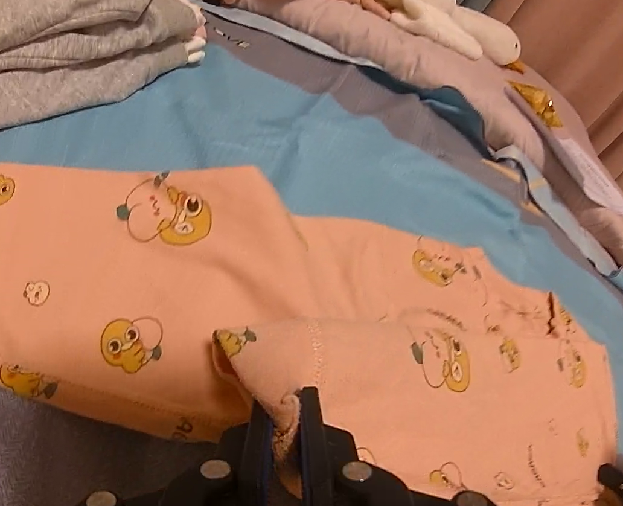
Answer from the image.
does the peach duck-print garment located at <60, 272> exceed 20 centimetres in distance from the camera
nope
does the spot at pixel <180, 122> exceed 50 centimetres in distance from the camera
nope
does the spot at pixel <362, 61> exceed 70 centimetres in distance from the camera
nope
